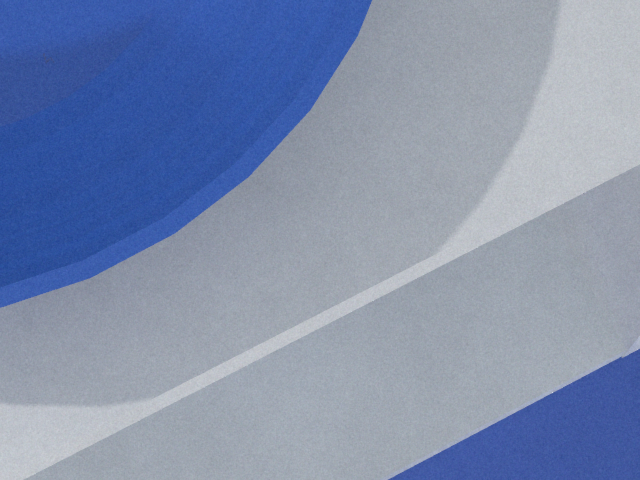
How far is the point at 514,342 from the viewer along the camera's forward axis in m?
0.550

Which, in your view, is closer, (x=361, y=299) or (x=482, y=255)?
(x=361, y=299)

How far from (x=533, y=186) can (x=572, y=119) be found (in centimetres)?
1.4

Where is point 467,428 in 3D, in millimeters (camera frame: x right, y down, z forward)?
(46, 58, 542)

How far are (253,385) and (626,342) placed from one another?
4.59 inches

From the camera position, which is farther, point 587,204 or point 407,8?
point 587,204

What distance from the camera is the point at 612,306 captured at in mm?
541

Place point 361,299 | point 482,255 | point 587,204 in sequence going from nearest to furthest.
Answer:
point 361,299 → point 587,204 → point 482,255

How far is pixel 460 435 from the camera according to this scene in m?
0.542

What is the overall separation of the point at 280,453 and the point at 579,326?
0.102 metres

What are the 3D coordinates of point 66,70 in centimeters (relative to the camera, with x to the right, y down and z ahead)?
(-4.2, -2.8, 29.1)

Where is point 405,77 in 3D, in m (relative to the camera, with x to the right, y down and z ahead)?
(0.014, -0.027, 0.295)

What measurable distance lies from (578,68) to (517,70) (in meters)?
0.010

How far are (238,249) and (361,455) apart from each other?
262 mm

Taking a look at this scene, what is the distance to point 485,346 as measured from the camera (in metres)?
0.549

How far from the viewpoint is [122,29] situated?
0.962 feet

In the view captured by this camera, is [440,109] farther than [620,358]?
No

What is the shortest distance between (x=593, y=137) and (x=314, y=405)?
0.265 m

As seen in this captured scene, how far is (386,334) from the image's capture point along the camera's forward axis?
550 mm

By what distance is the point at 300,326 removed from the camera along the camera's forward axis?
286mm

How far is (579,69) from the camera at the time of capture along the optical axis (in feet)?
0.969

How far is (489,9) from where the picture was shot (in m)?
0.298

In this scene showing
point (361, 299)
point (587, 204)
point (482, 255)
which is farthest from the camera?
point (482, 255)
